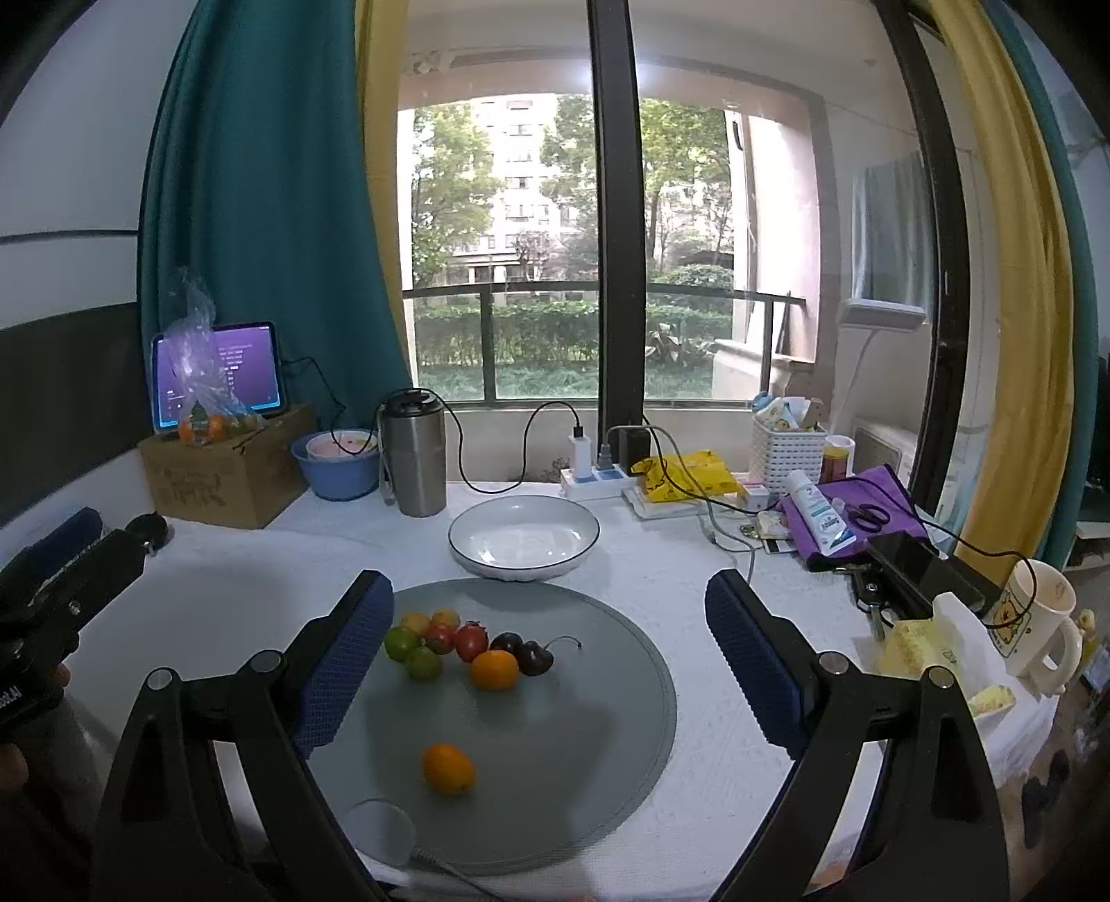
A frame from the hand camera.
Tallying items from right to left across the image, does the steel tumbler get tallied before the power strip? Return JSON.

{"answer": "no"}

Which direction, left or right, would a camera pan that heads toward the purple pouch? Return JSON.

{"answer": "right"}

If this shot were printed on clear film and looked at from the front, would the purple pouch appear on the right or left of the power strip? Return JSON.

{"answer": "right"}

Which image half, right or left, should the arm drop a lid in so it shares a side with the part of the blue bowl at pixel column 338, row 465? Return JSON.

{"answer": "left"}

